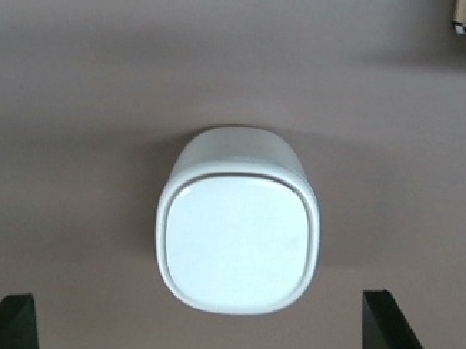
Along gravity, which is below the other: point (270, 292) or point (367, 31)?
Point (367, 31).
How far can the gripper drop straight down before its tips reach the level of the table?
40.0 cm.
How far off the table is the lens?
53.8 cm.
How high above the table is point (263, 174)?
12.8 cm.
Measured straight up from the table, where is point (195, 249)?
13.4 cm.
